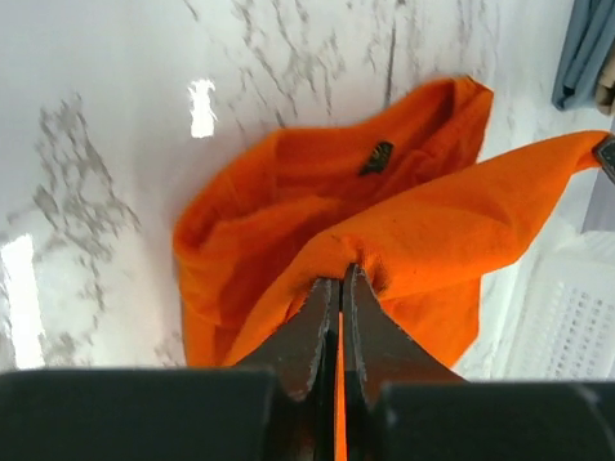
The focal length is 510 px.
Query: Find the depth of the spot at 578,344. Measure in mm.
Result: 507 mm
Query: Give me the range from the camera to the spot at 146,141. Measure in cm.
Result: 16.5 cm
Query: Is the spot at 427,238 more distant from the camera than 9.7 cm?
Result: Yes
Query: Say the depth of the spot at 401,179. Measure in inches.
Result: 9.9 in
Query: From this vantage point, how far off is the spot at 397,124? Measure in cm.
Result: 25.1 cm
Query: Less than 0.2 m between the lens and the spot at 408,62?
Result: No
